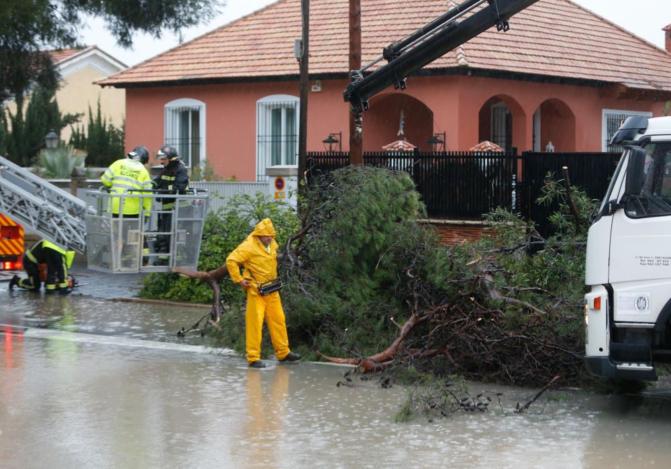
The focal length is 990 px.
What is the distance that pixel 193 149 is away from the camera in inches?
1016

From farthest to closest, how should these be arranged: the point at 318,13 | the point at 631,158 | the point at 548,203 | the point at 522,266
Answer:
the point at 318,13 → the point at 548,203 → the point at 522,266 → the point at 631,158

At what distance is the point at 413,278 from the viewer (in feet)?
36.9

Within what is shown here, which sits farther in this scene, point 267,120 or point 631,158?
point 267,120

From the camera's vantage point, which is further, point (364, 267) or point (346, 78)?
point (346, 78)

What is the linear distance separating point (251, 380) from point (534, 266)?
11.4 feet

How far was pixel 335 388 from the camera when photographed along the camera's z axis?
984 centimetres

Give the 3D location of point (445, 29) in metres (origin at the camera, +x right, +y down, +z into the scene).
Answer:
(1.39, -2.59, 12.59)

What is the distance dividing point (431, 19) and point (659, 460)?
16599mm

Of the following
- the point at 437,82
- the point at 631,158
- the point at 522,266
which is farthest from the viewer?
the point at 437,82

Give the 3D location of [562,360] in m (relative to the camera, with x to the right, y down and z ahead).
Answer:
(2.23, 1.24, 9.77)

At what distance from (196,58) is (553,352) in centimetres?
1811

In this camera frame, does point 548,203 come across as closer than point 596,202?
No

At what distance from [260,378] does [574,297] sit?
3361mm

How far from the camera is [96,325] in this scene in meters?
14.0

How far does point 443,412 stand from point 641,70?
1882cm

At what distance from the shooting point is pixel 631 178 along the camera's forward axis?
8.16 m

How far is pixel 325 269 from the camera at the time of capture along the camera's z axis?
38.8 ft

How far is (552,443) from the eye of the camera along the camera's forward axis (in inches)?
303

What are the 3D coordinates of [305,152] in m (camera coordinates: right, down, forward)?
(-0.54, -1.48, 17.91)

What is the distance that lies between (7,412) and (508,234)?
5773 millimetres

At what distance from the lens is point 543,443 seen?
25.3 feet

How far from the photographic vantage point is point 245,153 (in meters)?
24.7
